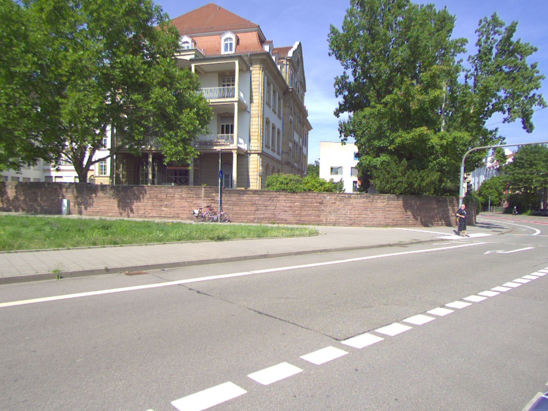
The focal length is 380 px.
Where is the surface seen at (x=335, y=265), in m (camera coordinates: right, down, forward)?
(1.62, 1.54, 10.09)

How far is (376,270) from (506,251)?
305 inches

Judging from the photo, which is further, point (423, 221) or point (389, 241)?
point (423, 221)

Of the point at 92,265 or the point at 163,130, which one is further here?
the point at 163,130

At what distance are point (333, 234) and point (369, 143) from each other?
1454 centimetres

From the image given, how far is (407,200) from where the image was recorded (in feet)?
92.7

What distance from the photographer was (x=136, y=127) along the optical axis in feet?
83.9

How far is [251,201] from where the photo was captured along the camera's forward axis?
989 inches

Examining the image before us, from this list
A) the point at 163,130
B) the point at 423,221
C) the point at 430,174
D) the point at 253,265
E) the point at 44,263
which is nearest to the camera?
the point at 44,263

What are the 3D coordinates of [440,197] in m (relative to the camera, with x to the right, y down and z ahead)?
(12.95, -0.59, 30.33)

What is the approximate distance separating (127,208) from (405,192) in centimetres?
2008

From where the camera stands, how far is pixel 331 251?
13.3 meters

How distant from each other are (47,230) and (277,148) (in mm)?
32968

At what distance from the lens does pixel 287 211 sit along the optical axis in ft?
83.4

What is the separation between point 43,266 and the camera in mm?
7833

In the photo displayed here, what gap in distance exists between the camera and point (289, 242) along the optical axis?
14235mm

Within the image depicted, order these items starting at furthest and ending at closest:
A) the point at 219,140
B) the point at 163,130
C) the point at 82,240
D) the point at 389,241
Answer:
1. the point at 219,140
2. the point at 163,130
3. the point at 389,241
4. the point at 82,240

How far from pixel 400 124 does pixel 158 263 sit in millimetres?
25946

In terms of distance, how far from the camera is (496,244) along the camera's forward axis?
17609mm

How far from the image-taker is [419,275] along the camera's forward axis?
8863 mm

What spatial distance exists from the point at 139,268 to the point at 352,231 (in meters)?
14.2

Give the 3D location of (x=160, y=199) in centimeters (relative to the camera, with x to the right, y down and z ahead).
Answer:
(-784, -44, 2552)

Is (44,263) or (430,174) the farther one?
(430,174)
